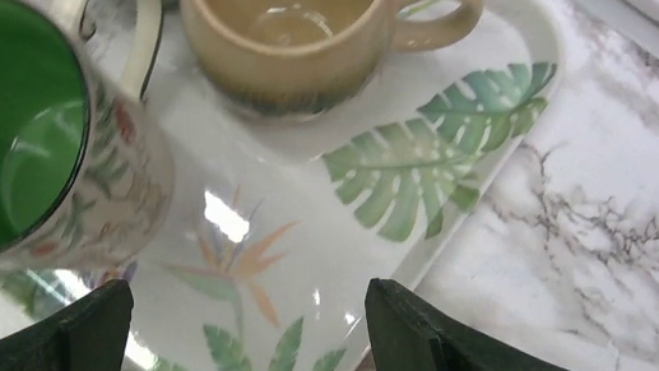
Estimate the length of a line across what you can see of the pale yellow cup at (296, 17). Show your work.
Real size ≈ 13.3 cm
Endpoints: (182, 17), (478, 17)
Apparent size = 478 - 182 = 296 px
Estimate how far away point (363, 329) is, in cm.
27.1
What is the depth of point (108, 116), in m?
0.189
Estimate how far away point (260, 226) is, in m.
0.280
